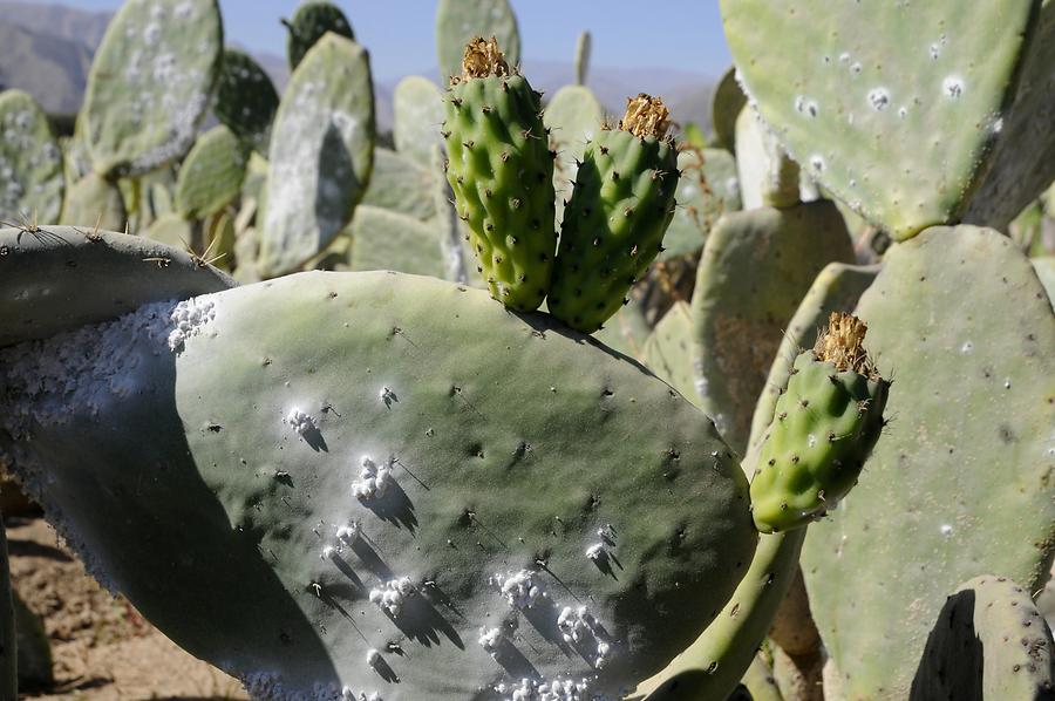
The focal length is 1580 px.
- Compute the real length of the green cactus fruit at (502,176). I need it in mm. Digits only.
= 80
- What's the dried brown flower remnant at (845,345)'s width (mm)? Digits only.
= 22
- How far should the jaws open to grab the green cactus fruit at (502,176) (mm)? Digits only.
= 30
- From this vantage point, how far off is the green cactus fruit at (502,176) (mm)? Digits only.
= 457
